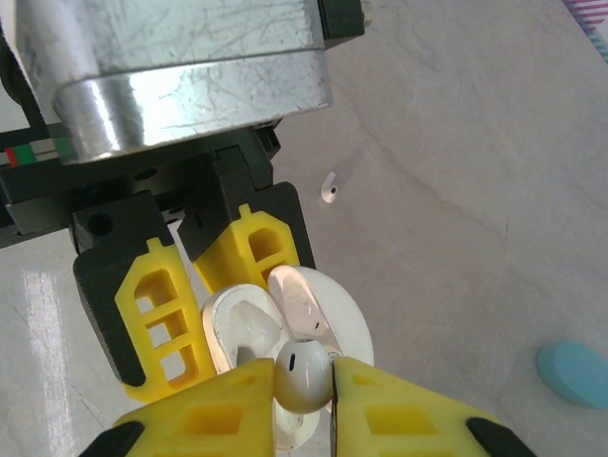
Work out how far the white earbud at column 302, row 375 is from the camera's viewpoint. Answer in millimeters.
approximately 84 millimeters
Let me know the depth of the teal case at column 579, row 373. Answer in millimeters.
approximately 307 millimeters
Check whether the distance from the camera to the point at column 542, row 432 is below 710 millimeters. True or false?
true
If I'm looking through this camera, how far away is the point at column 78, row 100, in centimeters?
approximately 5 centimeters
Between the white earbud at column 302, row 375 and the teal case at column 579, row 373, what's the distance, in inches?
approximately 13 inches
